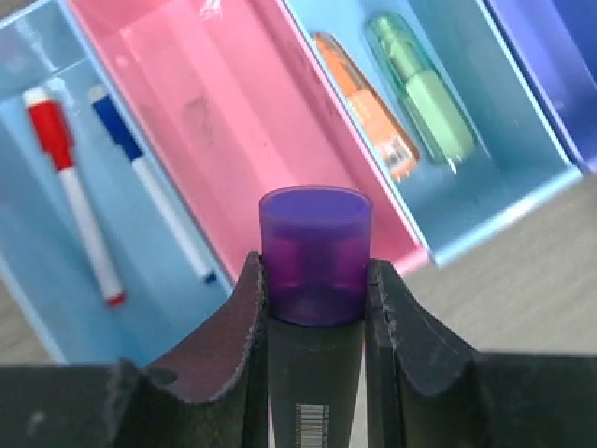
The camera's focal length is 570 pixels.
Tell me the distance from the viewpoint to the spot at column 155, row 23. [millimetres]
That's 291 millimetres.
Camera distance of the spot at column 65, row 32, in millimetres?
The camera is 255 millimetres from the spot at column 65, row 32.
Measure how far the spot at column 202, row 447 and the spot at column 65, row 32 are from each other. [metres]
roughly 0.245 metres
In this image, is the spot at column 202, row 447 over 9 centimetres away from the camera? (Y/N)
N
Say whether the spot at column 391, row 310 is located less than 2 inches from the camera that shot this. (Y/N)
N
